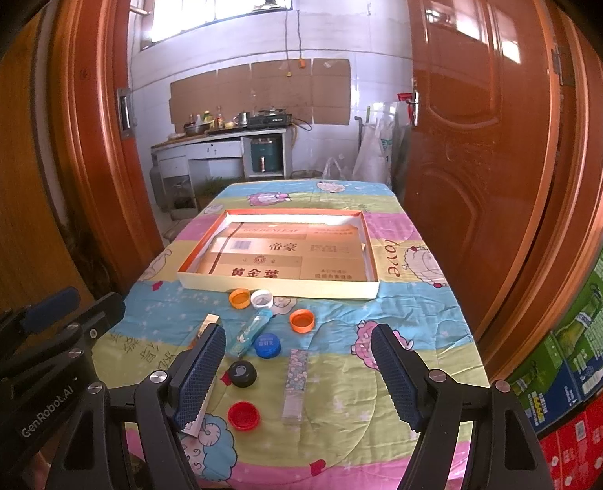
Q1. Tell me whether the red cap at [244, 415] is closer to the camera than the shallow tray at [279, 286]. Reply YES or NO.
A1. YES

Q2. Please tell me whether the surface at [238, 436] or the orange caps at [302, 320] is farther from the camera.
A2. The orange caps at [302, 320]

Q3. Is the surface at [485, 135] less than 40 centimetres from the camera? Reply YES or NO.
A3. NO

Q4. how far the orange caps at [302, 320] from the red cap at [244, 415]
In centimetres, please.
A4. Approximately 14.0 centimetres

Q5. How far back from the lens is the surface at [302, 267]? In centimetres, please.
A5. Approximately 38.8 centimetres

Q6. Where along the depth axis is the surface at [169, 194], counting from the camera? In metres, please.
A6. Approximately 2.046 metres

